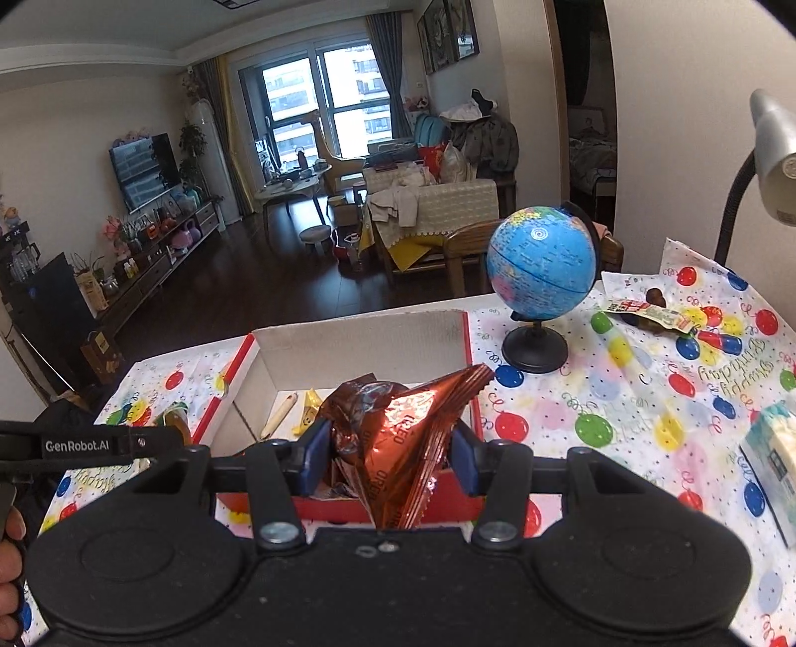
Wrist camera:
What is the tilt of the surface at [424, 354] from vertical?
3 degrees
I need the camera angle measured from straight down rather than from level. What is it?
56 degrees
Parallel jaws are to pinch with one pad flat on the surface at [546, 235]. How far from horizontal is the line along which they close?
53 degrees
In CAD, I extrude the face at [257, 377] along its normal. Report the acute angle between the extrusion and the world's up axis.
88 degrees
